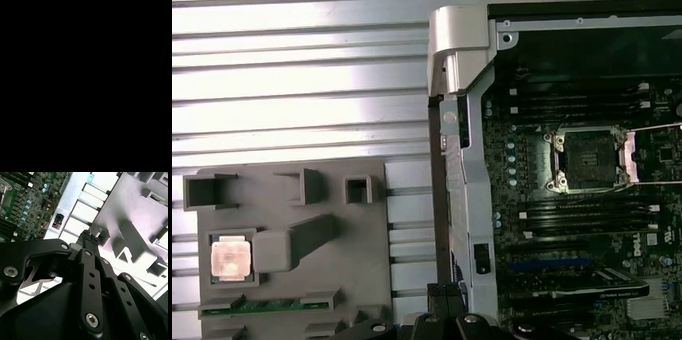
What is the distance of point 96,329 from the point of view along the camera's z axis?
0.06 m

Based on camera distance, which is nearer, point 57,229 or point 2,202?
point 57,229

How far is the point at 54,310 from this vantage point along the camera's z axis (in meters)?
0.07

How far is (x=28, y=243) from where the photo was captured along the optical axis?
3.82 inches

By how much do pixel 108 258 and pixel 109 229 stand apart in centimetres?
8.5

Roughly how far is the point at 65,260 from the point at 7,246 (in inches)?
1.48

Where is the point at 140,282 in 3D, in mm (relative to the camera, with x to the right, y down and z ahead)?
(164, 78, 474)

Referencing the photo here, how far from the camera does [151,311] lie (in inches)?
3.81

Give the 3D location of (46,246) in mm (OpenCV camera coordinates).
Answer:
(-25, -6, 103)

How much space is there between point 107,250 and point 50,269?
314 mm

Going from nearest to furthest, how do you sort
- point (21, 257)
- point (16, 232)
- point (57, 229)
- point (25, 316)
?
point (25, 316) < point (21, 257) < point (57, 229) < point (16, 232)

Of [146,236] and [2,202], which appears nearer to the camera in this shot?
[2,202]

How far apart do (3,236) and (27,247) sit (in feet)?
1.02

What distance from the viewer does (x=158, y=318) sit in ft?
0.30

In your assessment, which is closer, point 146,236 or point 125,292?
point 125,292

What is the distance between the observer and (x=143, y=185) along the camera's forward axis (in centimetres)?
32.4

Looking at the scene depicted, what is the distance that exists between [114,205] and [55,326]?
1.060ft

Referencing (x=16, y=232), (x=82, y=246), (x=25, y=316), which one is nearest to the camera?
(x=25, y=316)

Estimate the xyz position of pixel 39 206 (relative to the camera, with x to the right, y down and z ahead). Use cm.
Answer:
(-9.4, -10.3, 32.8)

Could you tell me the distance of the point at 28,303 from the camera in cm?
6.6

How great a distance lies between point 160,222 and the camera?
36.6 cm

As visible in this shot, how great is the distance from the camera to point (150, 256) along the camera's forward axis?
24.9 centimetres

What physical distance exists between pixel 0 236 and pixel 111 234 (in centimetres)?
26.2
